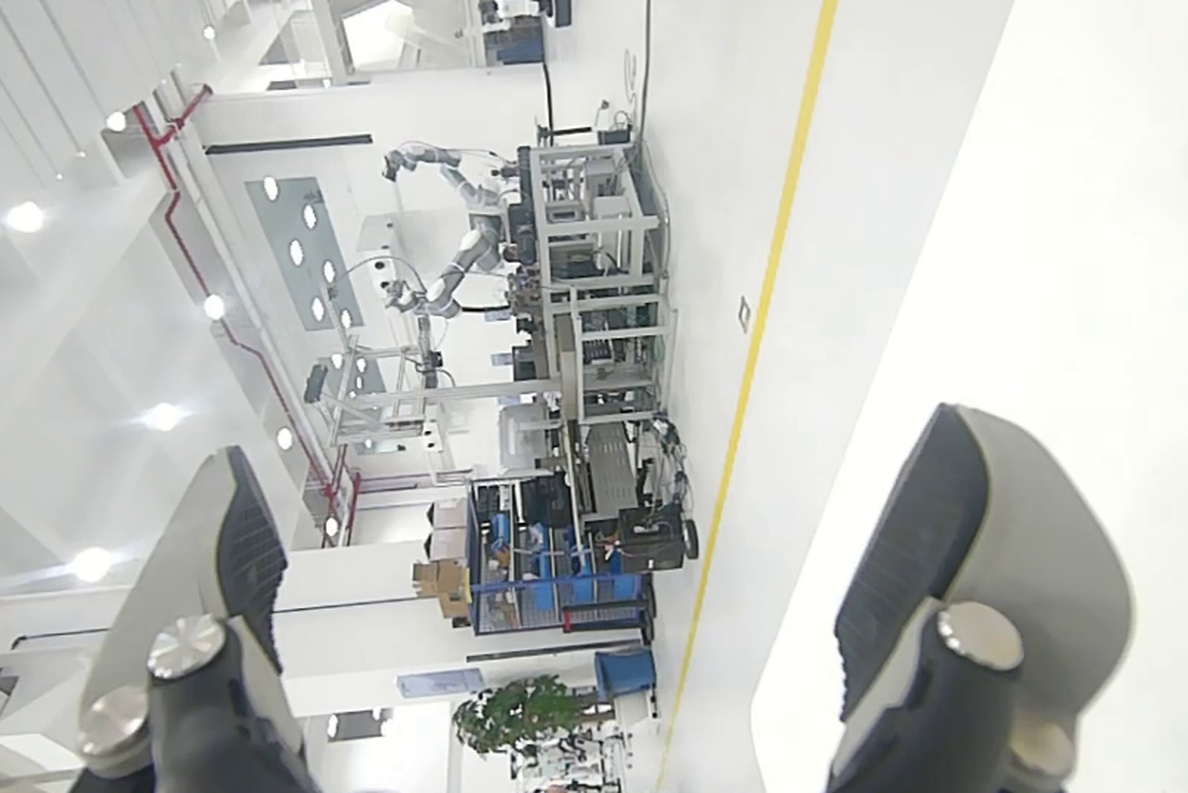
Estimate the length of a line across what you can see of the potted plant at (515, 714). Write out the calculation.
Real size ≈ 118.0 cm
Endpoints: (457, 734), (577, 694)
Apparent size = √((577 - 457)² + (734 - 694)²) = 126 px
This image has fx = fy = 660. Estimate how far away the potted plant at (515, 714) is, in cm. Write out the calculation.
Distance from the camera = focal length × real size / apparent size = 660 × 118.0 / 126 = 618.1 cm
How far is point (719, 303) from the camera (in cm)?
321.0
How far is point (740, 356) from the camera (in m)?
2.959
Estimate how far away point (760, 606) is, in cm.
297.6
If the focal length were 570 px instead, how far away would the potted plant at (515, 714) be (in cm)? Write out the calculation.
Distance from the camera = focal length × real size / apparent size = 570 × 118.0 / 126 = 533.8 cm
